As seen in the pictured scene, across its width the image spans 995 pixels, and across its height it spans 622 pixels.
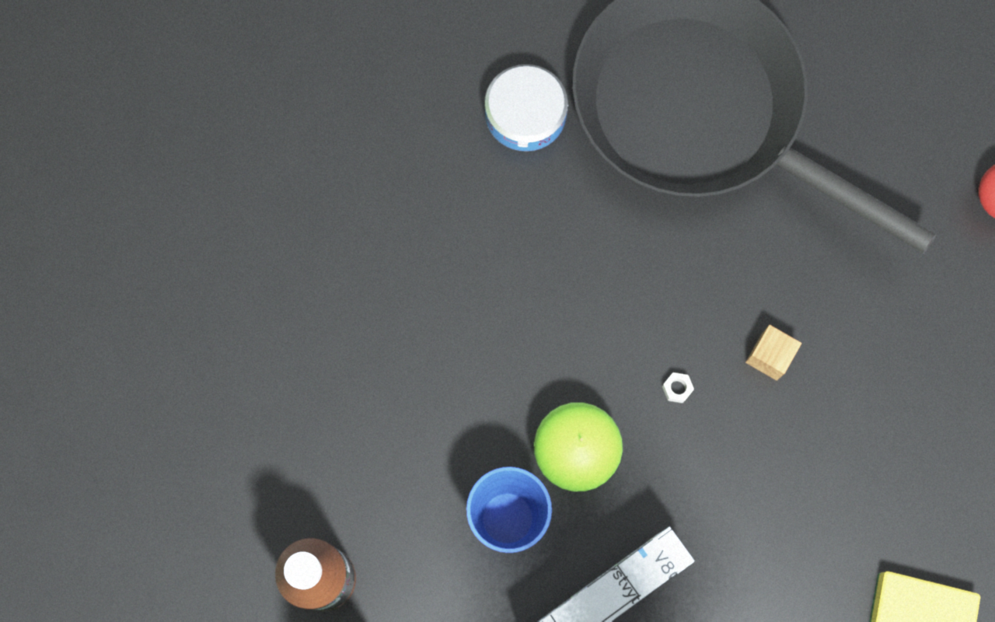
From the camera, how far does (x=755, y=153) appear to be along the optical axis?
1.402 m

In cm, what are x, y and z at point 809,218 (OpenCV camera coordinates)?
(32.2, -9.6, 139.2)

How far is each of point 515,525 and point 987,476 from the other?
467mm

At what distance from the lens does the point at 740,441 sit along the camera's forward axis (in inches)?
52.62

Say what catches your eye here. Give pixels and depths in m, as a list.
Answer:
- can (525, 107): 1.380 m
- pan (705, 102): 1.417 m

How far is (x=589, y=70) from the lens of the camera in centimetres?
140.4

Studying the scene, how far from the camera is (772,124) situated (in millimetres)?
1409

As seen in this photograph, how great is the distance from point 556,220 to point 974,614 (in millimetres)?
555

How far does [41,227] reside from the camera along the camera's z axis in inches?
54.40

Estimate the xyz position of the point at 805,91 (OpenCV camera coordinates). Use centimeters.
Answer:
(31.4, -22.4, 137.7)

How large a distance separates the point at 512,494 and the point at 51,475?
0.451 metres

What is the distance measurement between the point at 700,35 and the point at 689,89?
0.064 m

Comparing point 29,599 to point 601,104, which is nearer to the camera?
point 29,599

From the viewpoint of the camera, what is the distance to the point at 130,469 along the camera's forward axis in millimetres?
1324

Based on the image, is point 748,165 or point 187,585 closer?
point 187,585

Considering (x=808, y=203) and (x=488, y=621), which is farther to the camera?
(x=808, y=203)

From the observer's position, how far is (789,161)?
4.459 ft

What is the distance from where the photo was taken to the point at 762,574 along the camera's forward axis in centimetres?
130.6
